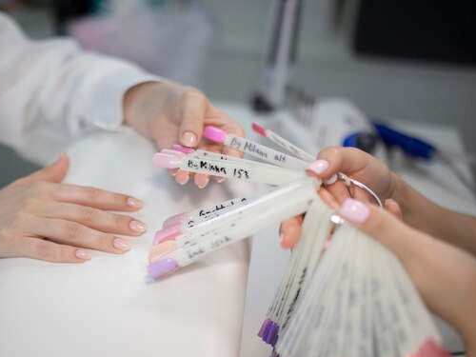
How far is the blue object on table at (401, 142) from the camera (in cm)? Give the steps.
Edge pixels: (373, 124), (436, 151)
True size ~ 10.8 cm
Apparent size = sqrt((436 - 373)**2 + (151 - 124)**2) = 69 px
Focal length ~ 500 px
Distance = focal length * true size / apparent size = 500 * 10.8 / 69 = 78.3 cm
